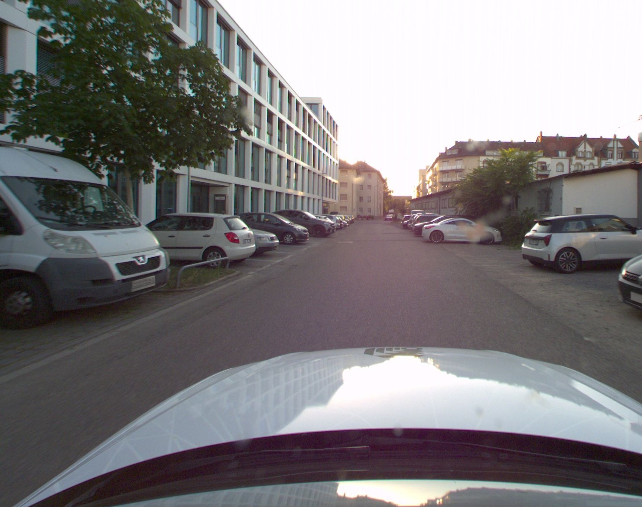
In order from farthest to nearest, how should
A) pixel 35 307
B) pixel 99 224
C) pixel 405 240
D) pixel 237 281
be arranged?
pixel 405 240, pixel 237 281, pixel 99 224, pixel 35 307

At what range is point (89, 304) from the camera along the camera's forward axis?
570 centimetres

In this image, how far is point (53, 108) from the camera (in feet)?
22.6

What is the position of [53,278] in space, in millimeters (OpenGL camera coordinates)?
(-3398, -275, -5505)

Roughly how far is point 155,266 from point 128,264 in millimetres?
533

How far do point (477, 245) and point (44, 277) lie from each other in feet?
49.3

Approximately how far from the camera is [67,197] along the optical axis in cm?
747

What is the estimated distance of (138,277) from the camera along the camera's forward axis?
644 cm

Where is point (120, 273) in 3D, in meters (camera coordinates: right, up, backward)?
(-2.81, -0.25, -5.90)

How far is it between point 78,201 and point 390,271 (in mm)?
6700

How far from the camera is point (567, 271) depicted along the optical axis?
7.92 meters

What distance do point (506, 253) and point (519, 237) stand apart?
5399 mm

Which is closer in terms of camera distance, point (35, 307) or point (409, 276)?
point (35, 307)

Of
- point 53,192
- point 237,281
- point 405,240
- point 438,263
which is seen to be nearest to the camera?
point 53,192

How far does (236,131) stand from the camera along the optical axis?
8937 mm

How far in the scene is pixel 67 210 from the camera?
749cm

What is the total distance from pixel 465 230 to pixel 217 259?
1304 centimetres

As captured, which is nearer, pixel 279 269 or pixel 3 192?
pixel 3 192

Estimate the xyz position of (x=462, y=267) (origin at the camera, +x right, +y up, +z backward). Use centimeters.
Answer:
(387, -41, -928)

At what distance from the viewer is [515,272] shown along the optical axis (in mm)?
8261

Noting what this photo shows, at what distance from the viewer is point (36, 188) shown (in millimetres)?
7012

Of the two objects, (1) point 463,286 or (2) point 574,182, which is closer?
(1) point 463,286

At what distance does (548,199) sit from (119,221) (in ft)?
53.6
